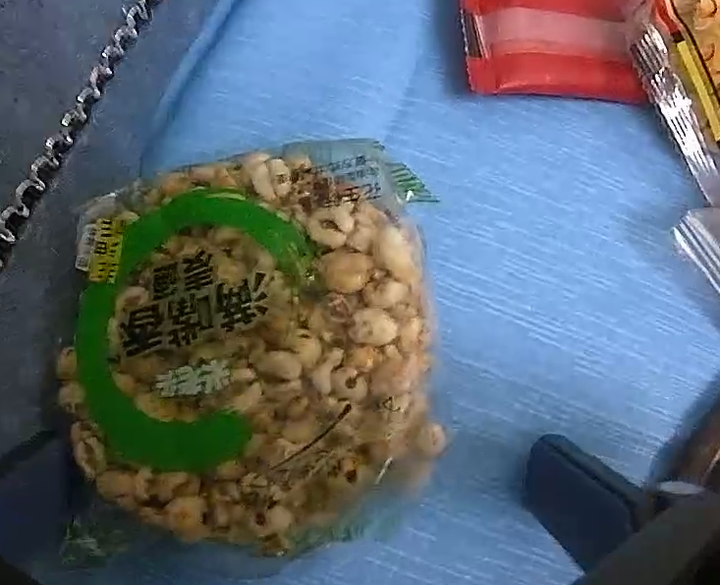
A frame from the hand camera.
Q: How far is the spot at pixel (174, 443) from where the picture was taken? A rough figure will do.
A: 126 millimeters
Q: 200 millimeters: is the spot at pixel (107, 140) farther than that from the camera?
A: Nope
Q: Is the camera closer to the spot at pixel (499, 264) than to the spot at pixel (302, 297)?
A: Nope
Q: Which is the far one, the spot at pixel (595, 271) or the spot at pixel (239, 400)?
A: The spot at pixel (595, 271)
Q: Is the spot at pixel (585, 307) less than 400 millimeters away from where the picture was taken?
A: Yep
